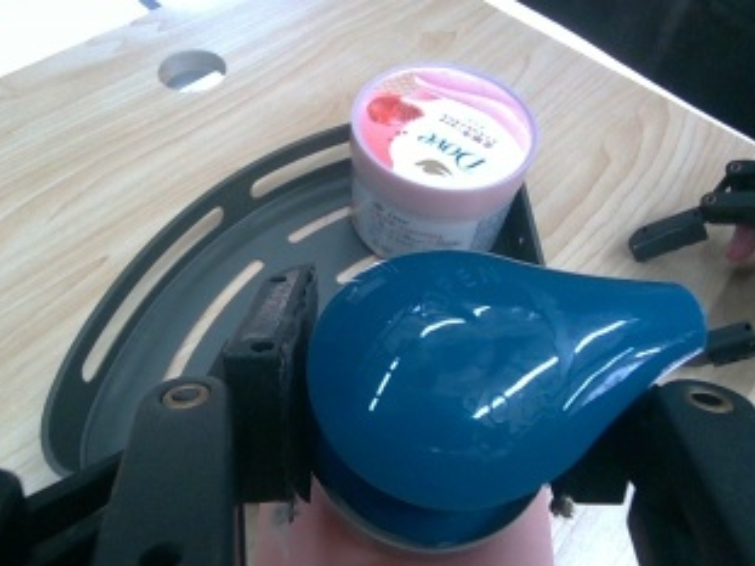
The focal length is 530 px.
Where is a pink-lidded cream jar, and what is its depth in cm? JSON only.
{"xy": [443, 127], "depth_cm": 26.7}
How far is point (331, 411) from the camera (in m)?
0.076
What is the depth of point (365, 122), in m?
0.266
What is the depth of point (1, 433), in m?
0.243
